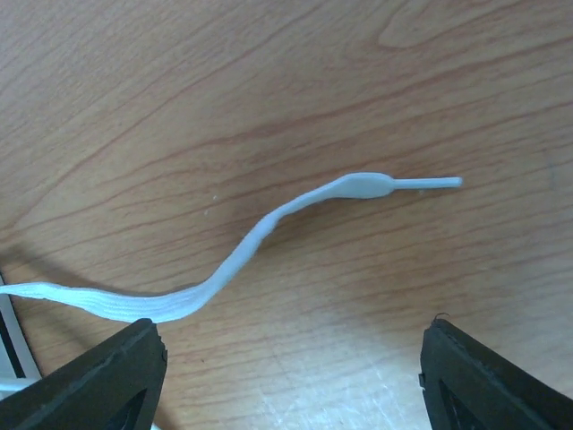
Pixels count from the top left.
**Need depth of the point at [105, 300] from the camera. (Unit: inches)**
5.5 inches

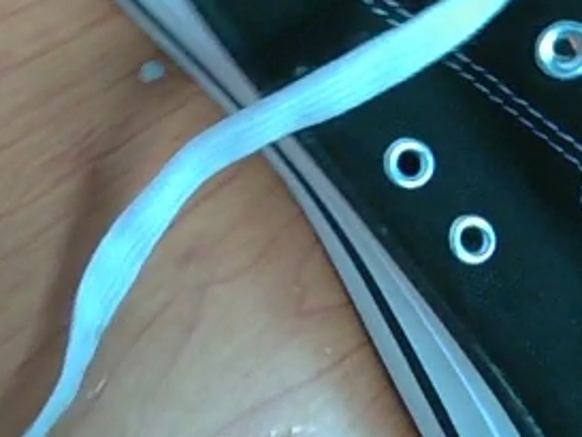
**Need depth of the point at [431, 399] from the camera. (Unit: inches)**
6.5 inches

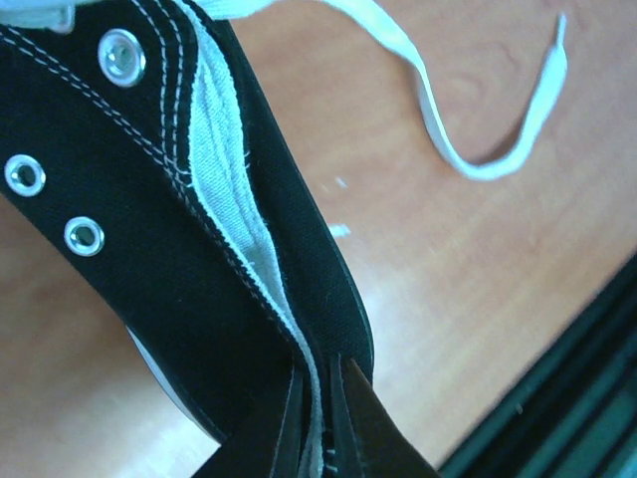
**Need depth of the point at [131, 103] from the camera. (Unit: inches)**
3.4 inches

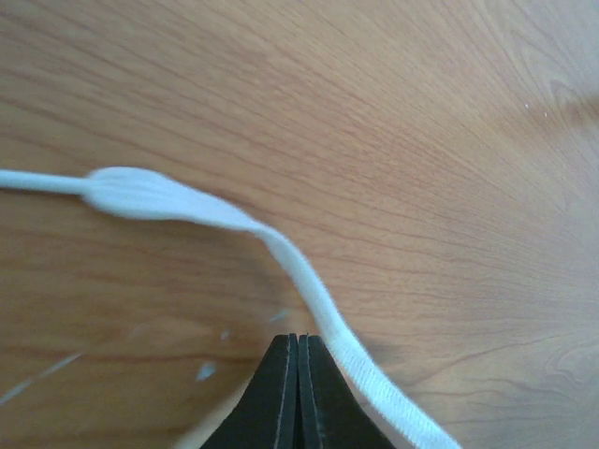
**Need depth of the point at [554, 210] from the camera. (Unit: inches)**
10.2 inches

